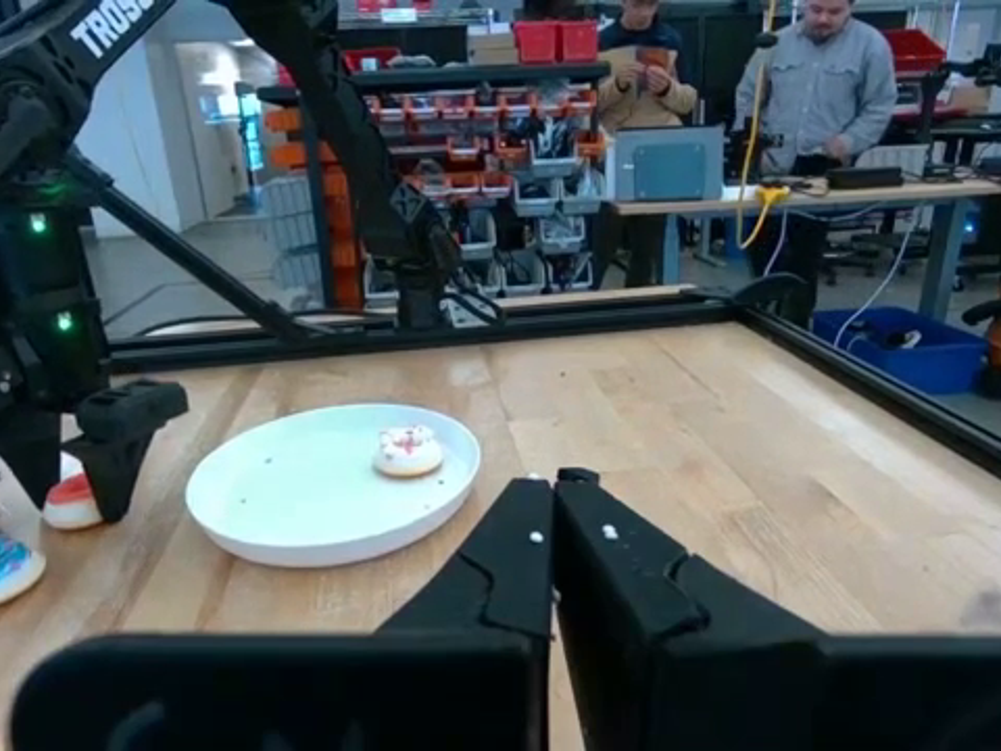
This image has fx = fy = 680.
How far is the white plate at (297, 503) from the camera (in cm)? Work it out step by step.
Real span ≈ 18.6 cm
Edges: (193, 514), (479, 457)
Span in the image = √((479 - 193)² + (514 - 457)²) = 292 px
Depth = focal length × real span / span in the image = 680 × 18.6 / 292 = 43.3 cm
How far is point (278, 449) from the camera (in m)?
0.51
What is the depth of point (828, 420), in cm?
52.8
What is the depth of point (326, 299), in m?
2.59
